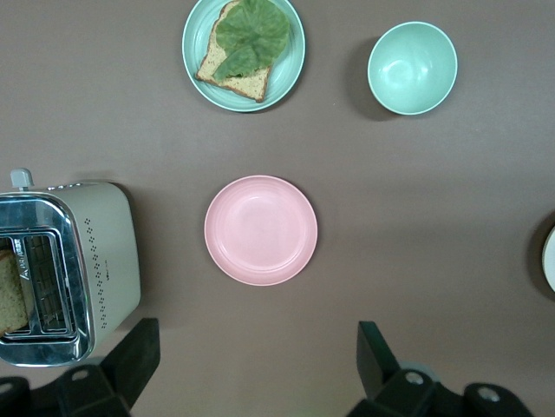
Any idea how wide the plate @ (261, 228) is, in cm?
Around 19.8 cm across.
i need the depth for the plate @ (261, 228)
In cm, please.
Approximately 60.8 cm.
